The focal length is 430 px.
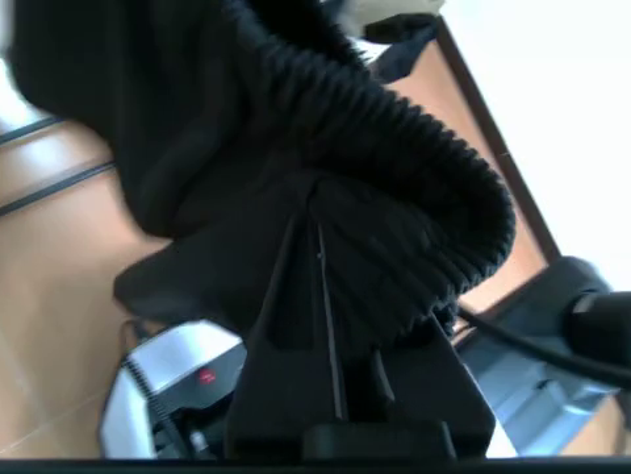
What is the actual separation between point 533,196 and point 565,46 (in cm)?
51.1

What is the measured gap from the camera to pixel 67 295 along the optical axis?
3.450 feet

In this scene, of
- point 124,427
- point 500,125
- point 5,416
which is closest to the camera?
point 124,427

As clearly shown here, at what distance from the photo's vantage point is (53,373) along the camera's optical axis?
101.2cm

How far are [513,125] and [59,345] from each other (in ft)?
5.078

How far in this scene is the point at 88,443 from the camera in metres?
1.014

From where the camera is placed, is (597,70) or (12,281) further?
(597,70)

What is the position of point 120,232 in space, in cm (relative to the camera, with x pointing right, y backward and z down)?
(-51.4, -111.9, -1.2)

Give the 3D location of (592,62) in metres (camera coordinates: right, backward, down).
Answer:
(0.782, -1.234, -0.493)

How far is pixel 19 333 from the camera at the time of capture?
1.001 metres

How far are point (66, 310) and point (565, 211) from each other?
1.560 meters

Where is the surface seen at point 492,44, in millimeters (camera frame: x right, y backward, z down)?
(592, -1456, -646)

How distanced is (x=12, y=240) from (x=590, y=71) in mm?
1617

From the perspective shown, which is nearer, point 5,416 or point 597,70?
point 5,416

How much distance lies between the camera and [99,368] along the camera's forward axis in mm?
1051

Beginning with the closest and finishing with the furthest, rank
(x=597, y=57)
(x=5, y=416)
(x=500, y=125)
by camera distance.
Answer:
(x=5, y=416)
(x=597, y=57)
(x=500, y=125)

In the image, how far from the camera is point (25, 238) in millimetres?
1037

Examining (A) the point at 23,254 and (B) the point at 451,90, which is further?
(B) the point at 451,90

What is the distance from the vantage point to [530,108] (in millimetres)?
1444

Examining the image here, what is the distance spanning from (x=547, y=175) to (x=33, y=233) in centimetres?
157.5

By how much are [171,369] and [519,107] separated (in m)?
1.354

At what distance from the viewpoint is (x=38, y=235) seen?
104.9 centimetres

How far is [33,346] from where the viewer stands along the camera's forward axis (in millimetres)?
1006
